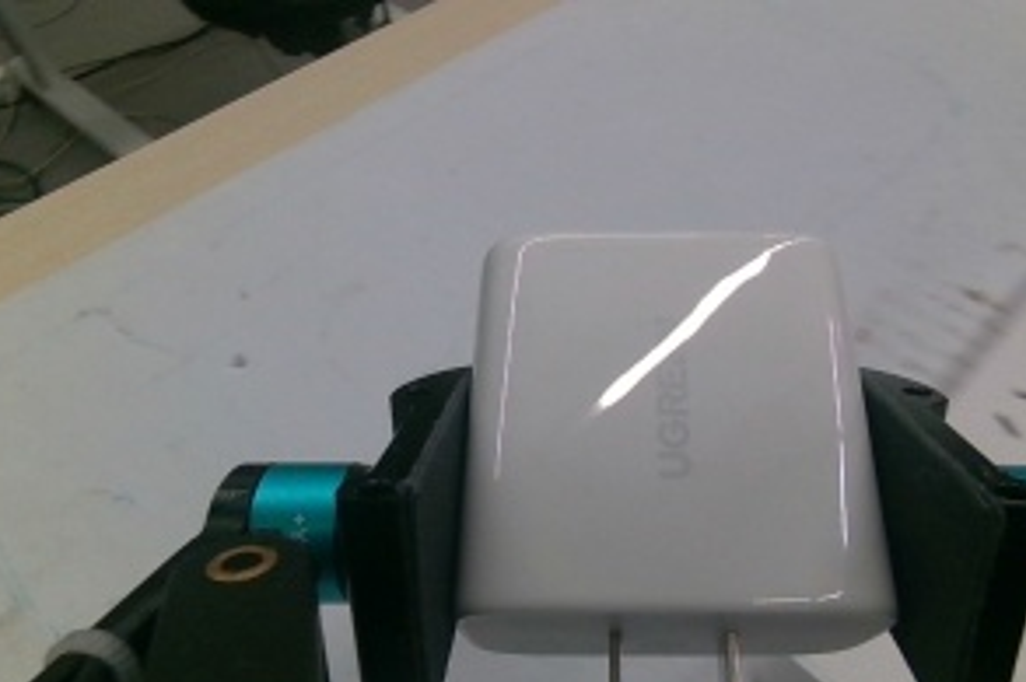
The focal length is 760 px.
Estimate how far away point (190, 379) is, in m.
0.258
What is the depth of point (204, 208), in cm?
30.6
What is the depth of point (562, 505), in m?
0.088
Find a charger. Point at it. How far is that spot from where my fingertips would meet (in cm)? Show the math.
Where the fingertips would meet: pixel (657, 470), depth ≈ 11.4 cm
Charger: pixel (677, 536), depth ≈ 8.6 cm
Forward = object depth - fingertip depth = 8.6 - 11.4 = -2.8 cm
Right of the fingertips ≈ 0.0 cm
Down from the fingertips ≈ 0.6 cm
Distance = √(forward² + right² + down²) = √((-2.8)² + 0.0² + 0.6²) = 2.9 cm
